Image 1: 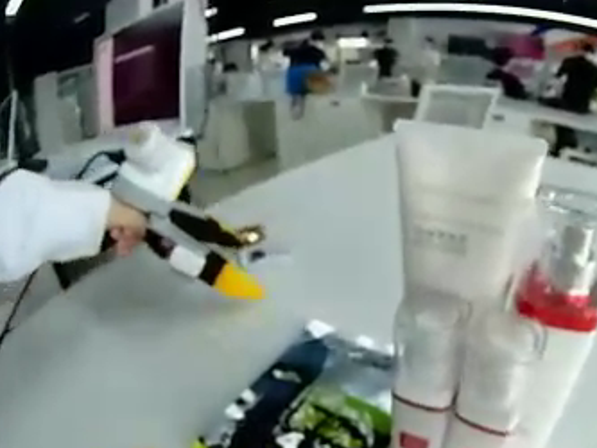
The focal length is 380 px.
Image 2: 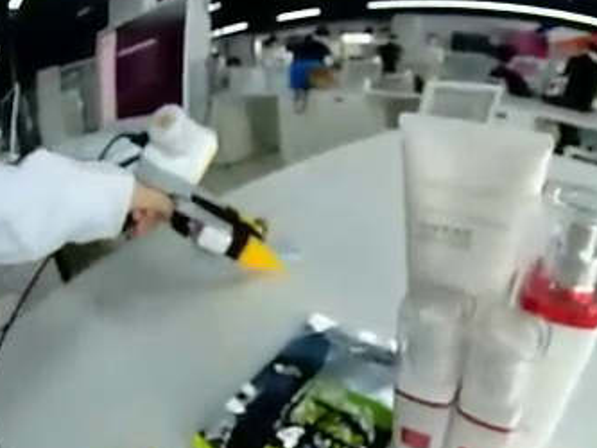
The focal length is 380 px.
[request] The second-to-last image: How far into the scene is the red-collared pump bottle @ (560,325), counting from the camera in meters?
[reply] About 0.12 meters.
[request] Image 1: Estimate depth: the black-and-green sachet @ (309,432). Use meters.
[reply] About 0.22 meters.
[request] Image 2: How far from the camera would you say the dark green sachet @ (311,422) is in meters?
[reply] About 0.22 meters.
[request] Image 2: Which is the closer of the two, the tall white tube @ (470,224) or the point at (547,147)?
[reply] The point at (547,147).
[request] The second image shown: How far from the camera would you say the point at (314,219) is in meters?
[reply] About 0.53 meters.
